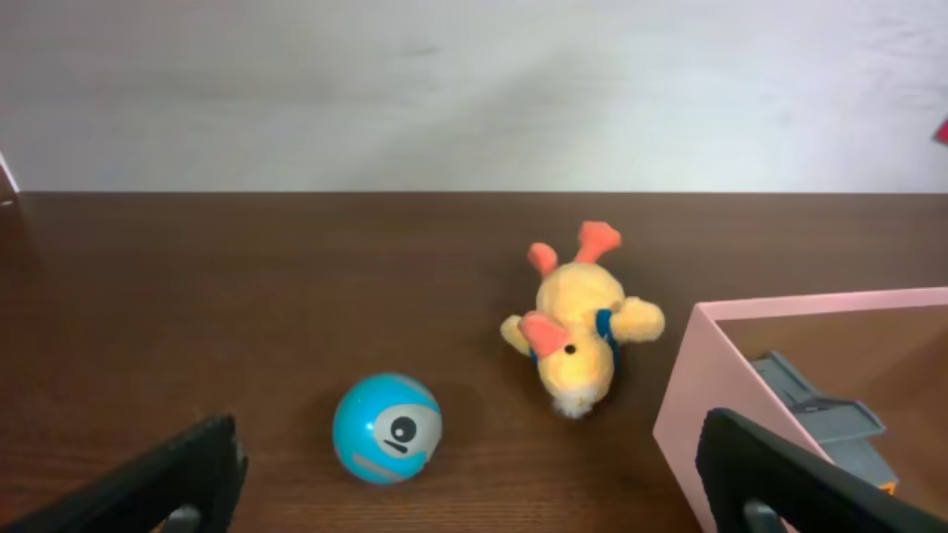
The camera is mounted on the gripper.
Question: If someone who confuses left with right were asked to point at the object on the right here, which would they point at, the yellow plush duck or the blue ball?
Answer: The blue ball

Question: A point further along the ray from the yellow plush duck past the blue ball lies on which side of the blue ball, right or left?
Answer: Left

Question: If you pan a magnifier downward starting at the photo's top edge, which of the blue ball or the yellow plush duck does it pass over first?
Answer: The yellow plush duck

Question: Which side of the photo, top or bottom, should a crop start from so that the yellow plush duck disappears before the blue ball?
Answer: Top

